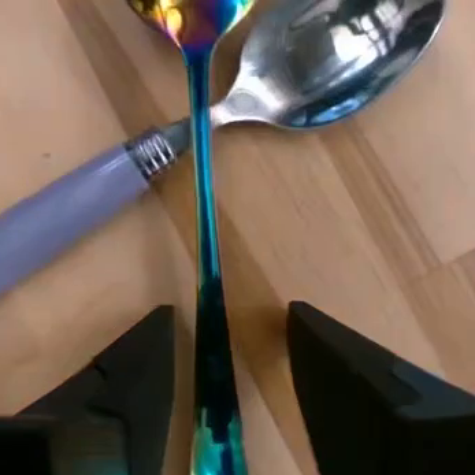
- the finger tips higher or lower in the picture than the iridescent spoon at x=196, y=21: lower
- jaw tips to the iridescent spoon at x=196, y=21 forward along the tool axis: 1.8 centimeters
